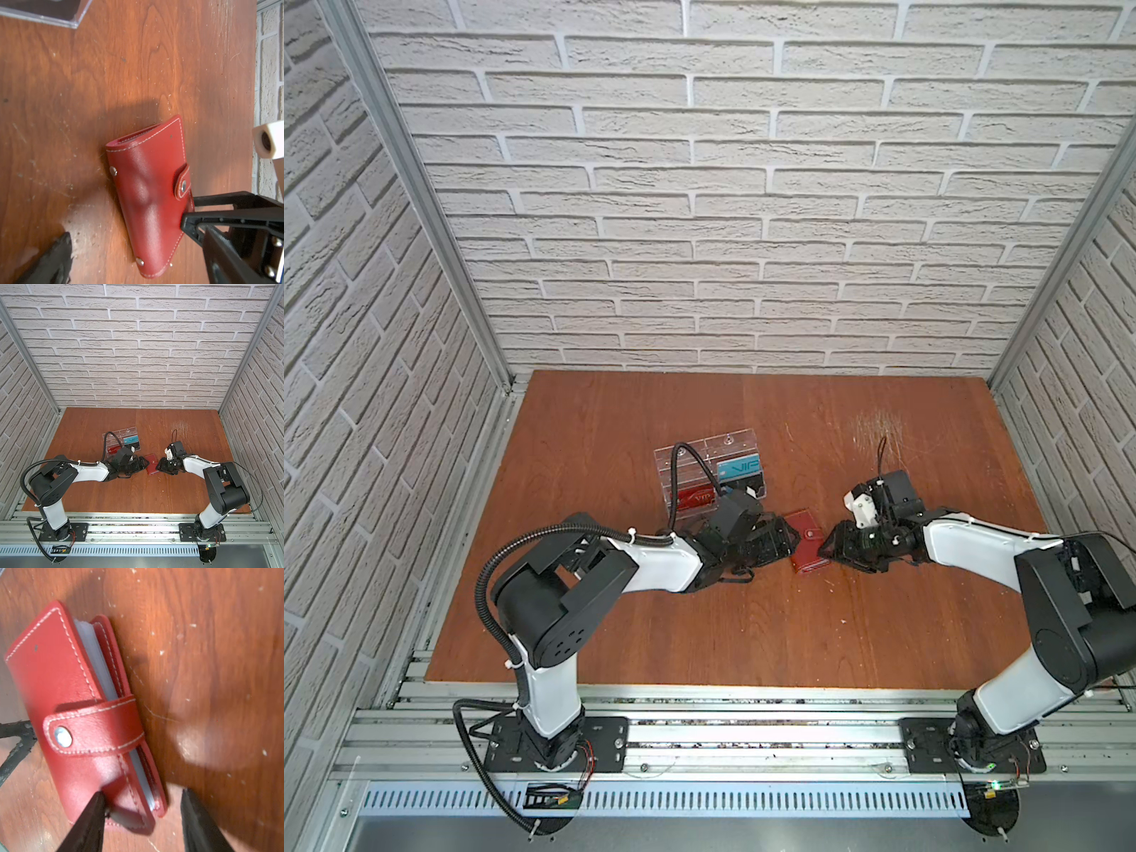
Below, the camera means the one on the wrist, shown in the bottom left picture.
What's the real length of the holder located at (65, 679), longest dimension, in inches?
4.0 in

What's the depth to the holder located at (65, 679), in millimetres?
88 mm

